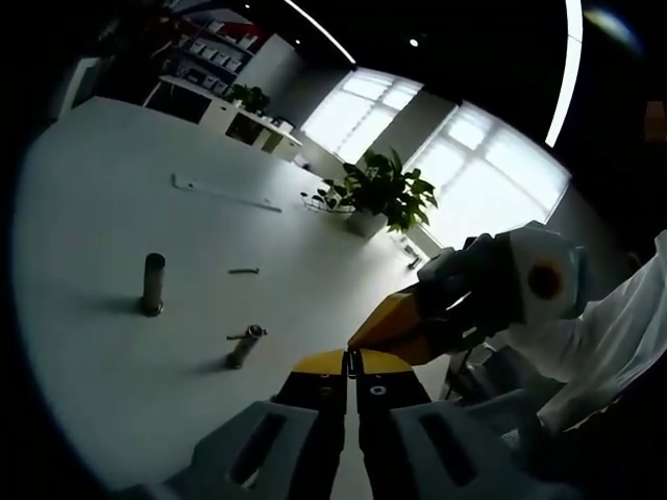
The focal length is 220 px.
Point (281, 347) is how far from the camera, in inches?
~9.5 in
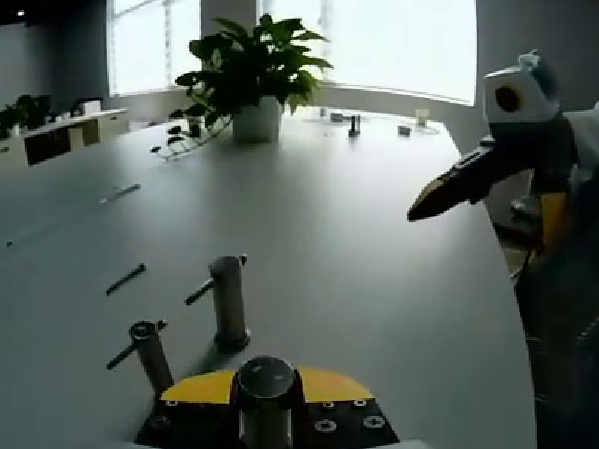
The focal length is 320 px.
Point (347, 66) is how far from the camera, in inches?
~89.0 in
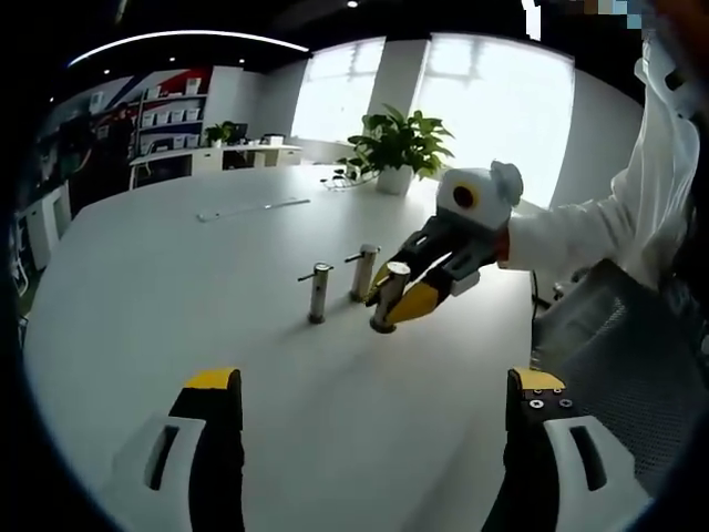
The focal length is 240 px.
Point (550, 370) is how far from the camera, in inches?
~9.2 in
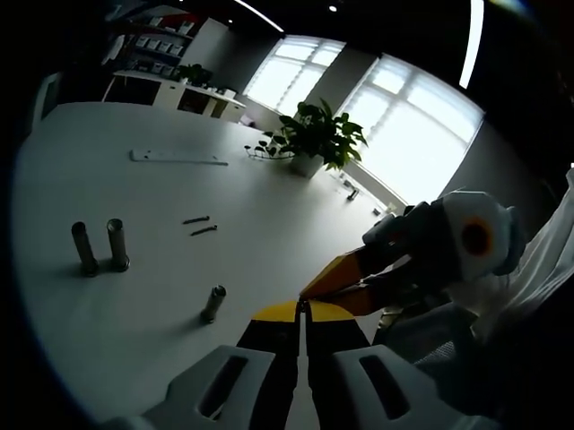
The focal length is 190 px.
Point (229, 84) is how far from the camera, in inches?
~142.8 in
